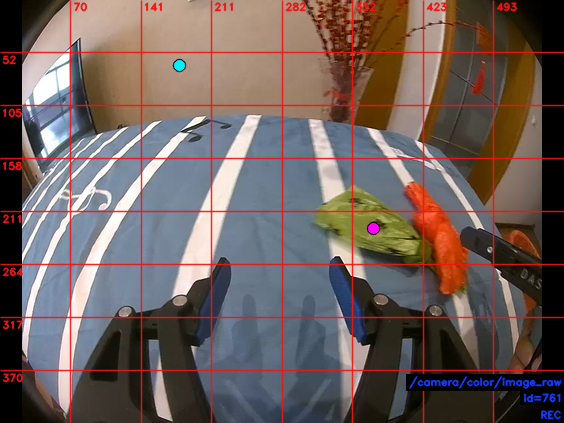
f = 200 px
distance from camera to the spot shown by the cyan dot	0.578m
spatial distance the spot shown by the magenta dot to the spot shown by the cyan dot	0.897m
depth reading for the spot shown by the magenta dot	0.173m
